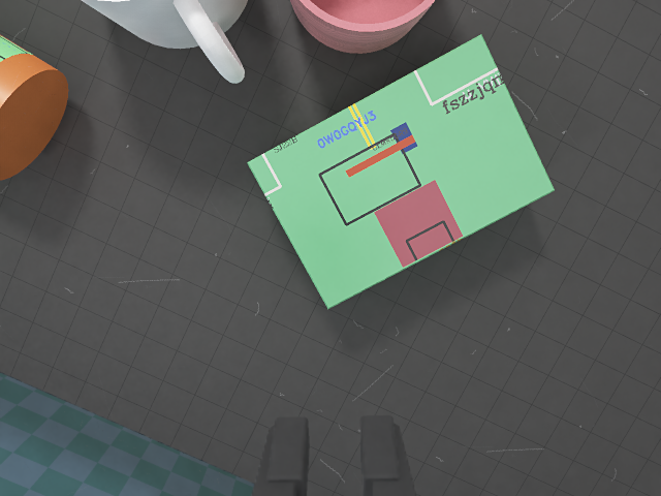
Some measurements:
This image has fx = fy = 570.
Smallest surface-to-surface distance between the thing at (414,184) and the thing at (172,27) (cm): 3.6 cm
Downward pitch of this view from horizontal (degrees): 81°
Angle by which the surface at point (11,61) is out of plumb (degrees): 33°
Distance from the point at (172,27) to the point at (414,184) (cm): 14.3 cm
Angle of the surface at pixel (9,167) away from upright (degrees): 0°
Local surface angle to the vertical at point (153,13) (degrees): 0°
